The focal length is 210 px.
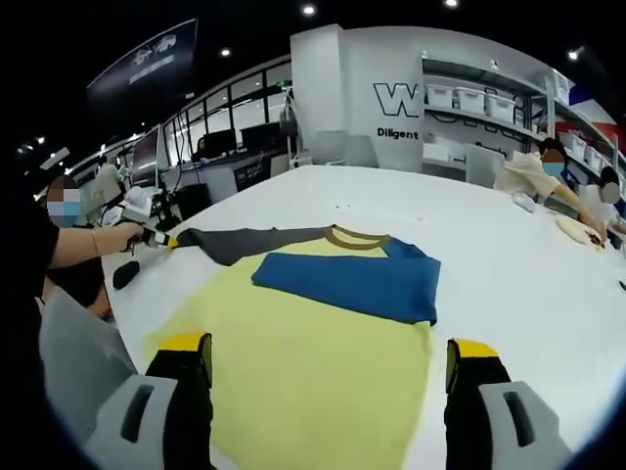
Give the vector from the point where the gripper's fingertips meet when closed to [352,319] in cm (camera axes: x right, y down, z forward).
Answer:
(2.5, 4.1, 12.7)

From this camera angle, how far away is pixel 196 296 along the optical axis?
0.970 feet

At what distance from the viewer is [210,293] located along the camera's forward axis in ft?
0.99

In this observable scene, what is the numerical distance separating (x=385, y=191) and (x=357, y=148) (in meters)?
1.54

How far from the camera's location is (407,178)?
2.794 feet

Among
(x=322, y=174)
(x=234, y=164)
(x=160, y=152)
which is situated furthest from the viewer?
(x=160, y=152)

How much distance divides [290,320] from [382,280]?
14.8 centimetres

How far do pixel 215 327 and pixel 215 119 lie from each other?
5092 millimetres

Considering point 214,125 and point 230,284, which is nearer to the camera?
point 230,284

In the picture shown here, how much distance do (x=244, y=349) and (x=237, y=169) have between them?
219.9cm

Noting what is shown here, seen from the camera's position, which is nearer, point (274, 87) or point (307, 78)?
point (307, 78)

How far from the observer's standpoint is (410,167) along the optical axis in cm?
235.6

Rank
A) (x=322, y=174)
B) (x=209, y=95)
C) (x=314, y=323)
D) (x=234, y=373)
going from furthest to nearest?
(x=209, y=95)
(x=322, y=174)
(x=314, y=323)
(x=234, y=373)

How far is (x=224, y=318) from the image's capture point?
26.0 centimetres

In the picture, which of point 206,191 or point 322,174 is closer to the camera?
point 322,174

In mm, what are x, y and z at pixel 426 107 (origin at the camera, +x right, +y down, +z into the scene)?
(951, -1293, 1433)

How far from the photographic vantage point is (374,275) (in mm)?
317

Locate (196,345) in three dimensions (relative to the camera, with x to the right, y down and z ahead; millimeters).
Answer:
(-63, 49, 78)

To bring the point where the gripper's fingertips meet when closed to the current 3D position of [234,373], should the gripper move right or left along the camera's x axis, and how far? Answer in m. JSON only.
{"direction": "left", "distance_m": 0.117}

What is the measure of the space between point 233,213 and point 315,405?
1.924ft

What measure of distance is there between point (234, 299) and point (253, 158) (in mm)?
2250

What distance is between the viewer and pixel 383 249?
14.87 inches

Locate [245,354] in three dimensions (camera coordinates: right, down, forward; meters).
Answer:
(-0.097, 0.133, 0.213)

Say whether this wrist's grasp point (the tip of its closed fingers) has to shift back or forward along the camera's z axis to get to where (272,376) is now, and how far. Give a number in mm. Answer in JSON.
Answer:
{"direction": "forward", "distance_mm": 62}

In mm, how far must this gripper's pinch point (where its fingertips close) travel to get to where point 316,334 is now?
126

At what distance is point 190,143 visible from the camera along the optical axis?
13.783 feet

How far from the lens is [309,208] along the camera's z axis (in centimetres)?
58.8
